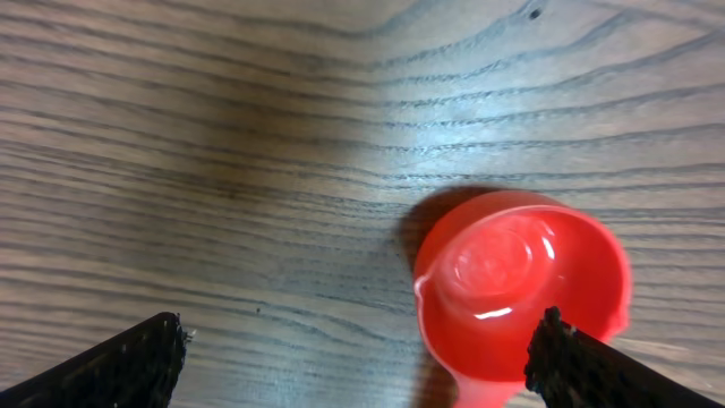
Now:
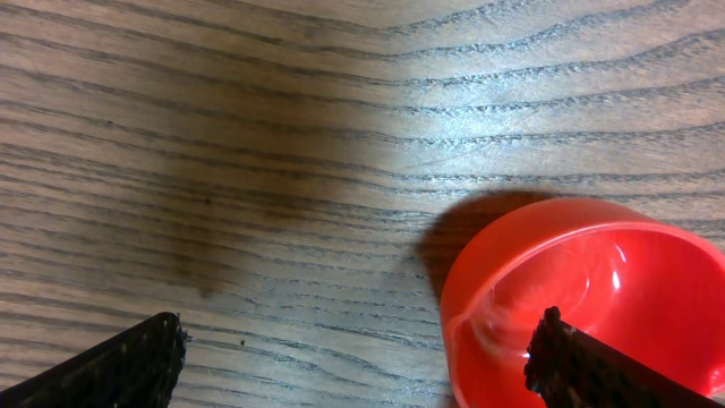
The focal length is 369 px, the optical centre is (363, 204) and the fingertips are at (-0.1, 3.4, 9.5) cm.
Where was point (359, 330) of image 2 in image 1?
[351, 299]
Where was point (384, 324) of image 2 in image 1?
[371, 294]
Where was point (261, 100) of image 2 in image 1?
[273, 117]
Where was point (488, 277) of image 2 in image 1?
[447, 250]
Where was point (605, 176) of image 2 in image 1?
[541, 175]
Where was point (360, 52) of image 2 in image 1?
[350, 81]
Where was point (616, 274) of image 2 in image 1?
[550, 250]
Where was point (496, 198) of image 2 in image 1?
[457, 193]
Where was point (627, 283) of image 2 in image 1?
[557, 258]
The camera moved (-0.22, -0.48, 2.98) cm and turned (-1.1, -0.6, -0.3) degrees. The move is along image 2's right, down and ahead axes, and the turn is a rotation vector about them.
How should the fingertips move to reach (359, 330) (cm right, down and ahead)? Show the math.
In image 1: (351, 299)
Lens distortion: small
Without the rotation = (351, 299) rotated by (1.1, 0.6, 0.3) degrees = (354, 291)
Parallax in y = 291 - 330 = -39 px
Pixels from centre = 291 - 204 = 87 px
Depth = (focal length × move down - pixels from centre × move ahead) / parallax = (369 × (-0.48) - 87 × 2.98) / (-39) = (-177.12 - 259.26) / (-39) = -436.38 / (-39) = 11.2 cm
Right of the camera = (x - centre x) × depth / focal length = (359 - 363) × 11.2 / 369 = -0.1 cm
Down from the camera = (y - centre y) × depth / focal length = (330 - 204) × 11.2 / 369 = 3.8 cm
Offset = (right, down, depth) - fingertips = (-0.1, 3.8, 11.2) - (-0.1, 3.4, 9.5) = (0.0, 0.4, 1.7) cm
Between the fingers? maybe
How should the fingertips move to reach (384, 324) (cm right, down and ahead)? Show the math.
In image 1: (371, 294)
Lens distortion: small
Without the rotation = (371, 294) rotated by (1.1, 0.6, 0.3) degrees = (374, 287)
Parallax in y = 287 - 324 = -37 px
Pixels from centre = 287 - 204 = 83 px
Depth = (focal length × move down - pixels from centre × move ahead) / parallax = (369 × (-0.48) - 83 × 2.98) / (-37) = (-177.12 - 247.34) / (-37) = -424.46 / (-37) = 11.5 cm
Right of the camera = (x - centre x) × depth / focal length = (384 - 363) × 11.5 / 369 = 0.7 cm
Down from the camera = (y - centre y) × depth / focal length = (324 - 204) × 11.5 / 369 = 3.7 cm
Offset = (right, down, depth) - fingertips = (0.7, 3.7, 11.5) - (-0.1, 3.4, 9.5) = (0.8, 0.3, 2.0) cm
Between the fingers? no
